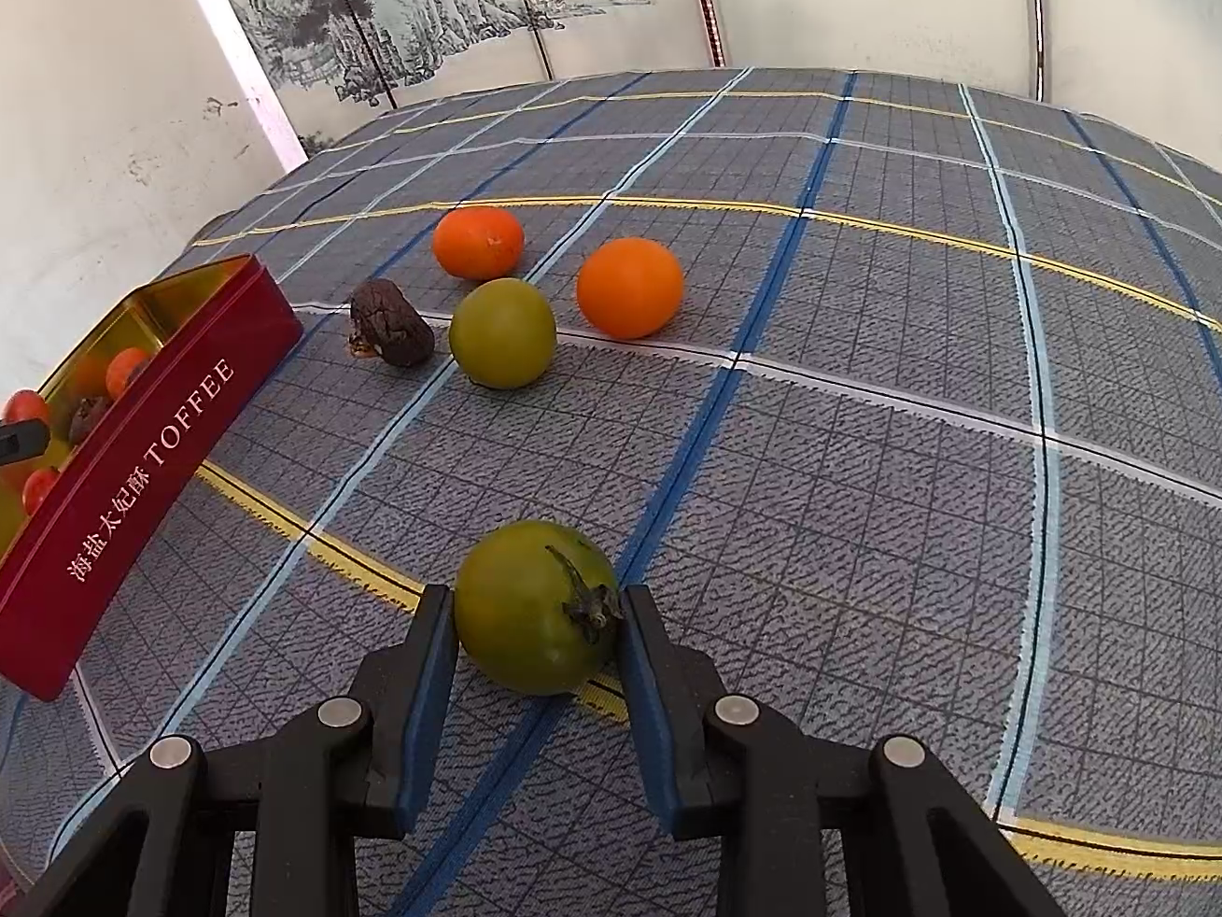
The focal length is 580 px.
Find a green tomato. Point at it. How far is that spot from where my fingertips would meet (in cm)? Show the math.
Where the fingertips would meet: at (538, 614), depth ≈ 12.9 cm
Green tomato: at (534, 615), depth ≈ 10.3 cm
Ahead = object depth - fingertip depth = 10.3 - 12.9 = -2.6 cm
Right of the fingertips ≈ -0.1 cm
Down from the fingertips ≈ -0.7 cm
Distance = √(ahead² + right² + down²) = √((-2.6)² + (-0.1)² + (-0.7)²) = 2.7 cm
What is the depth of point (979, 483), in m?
0.12
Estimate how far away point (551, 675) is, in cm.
10.5
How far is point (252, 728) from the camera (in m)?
0.14
